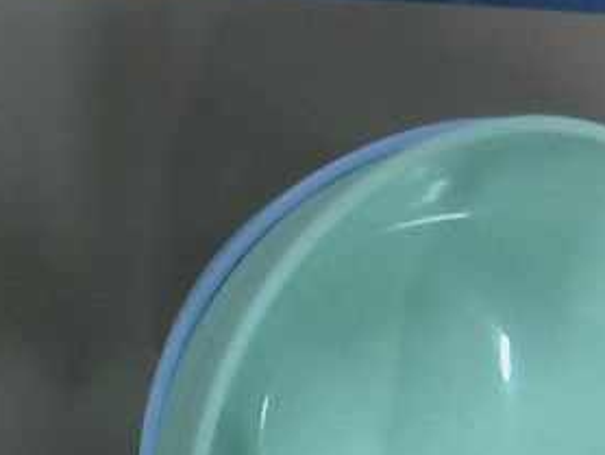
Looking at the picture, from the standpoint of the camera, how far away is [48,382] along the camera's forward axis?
0.26 metres

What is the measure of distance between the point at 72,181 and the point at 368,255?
3.10 inches

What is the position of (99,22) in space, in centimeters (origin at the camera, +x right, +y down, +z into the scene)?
(-5.1, -5.1, 25.7)

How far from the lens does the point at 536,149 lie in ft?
0.73

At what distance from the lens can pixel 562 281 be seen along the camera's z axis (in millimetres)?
261

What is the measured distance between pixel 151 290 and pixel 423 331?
0.07 meters

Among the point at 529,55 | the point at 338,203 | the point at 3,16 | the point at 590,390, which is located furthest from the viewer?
the point at 529,55

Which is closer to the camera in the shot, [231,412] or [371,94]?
[231,412]

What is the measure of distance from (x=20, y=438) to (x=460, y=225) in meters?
0.13

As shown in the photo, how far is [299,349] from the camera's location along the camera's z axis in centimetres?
26.5

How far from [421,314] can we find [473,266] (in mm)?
19

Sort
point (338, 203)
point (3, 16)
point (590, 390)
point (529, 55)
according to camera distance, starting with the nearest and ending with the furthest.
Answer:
1. point (338, 203)
2. point (3, 16)
3. point (590, 390)
4. point (529, 55)

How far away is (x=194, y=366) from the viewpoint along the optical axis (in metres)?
0.19

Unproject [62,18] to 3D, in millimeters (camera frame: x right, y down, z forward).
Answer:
(-60, -52, 254)

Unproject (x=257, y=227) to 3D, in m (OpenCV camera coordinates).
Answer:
(-0.010, 0.000, 0.219)

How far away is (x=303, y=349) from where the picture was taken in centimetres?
26.6

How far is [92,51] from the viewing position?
0.26 metres

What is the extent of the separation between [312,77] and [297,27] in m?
0.01

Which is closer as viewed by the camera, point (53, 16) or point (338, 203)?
point (338, 203)

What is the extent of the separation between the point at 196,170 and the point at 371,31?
6.0 centimetres

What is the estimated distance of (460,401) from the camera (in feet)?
0.92

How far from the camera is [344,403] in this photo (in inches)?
10.73

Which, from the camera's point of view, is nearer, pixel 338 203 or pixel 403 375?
pixel 338 203
